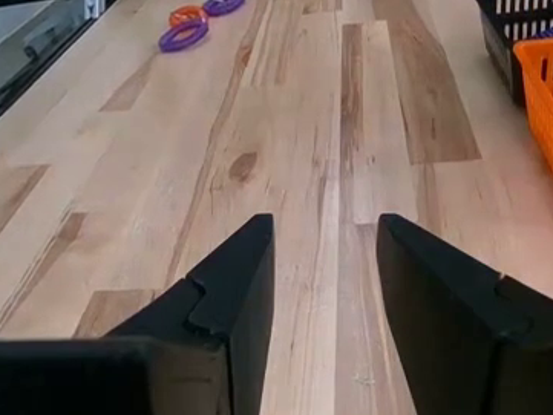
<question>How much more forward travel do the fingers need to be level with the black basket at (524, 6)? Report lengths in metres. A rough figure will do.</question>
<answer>around 0.30 metres</answer>
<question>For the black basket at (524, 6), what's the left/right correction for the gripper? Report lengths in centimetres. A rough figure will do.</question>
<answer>right 17 centimetres</answer>
